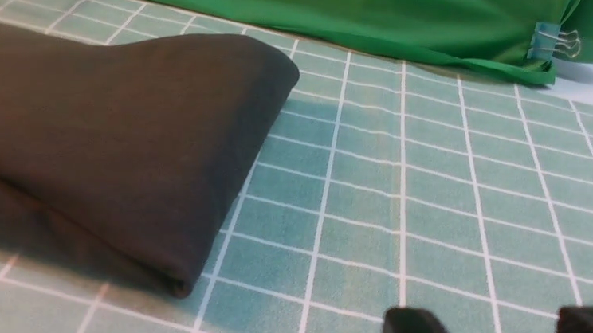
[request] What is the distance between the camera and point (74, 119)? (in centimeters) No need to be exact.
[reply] 38 centimeters
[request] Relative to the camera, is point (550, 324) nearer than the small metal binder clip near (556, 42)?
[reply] yes
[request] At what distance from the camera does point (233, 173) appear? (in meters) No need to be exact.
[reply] 0.38 meters
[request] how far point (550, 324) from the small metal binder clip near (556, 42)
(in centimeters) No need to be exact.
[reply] 34 centimeters
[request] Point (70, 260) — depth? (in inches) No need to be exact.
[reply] 13 inches
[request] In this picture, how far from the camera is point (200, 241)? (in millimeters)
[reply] 322 millimeters
